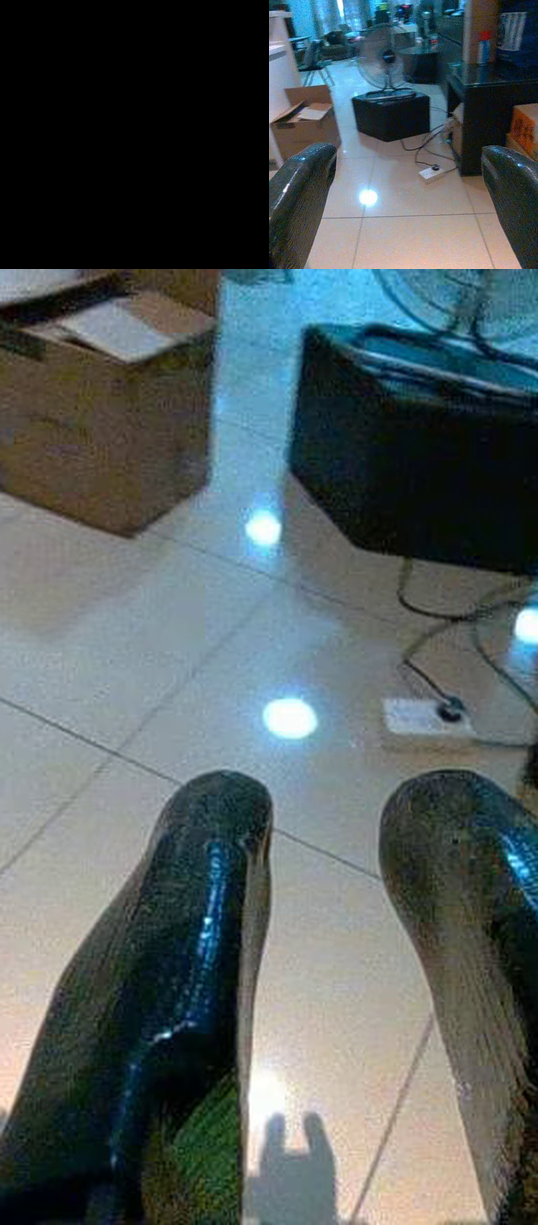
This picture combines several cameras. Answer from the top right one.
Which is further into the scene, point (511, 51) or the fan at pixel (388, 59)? fan at pixel (388, 59)
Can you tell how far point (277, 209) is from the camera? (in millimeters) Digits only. 58
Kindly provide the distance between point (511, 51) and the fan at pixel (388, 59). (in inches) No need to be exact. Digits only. 26
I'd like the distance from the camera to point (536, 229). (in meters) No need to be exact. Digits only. 0.07
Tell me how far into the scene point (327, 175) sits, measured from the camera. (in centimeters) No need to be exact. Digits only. 9
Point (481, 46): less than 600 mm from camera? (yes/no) no
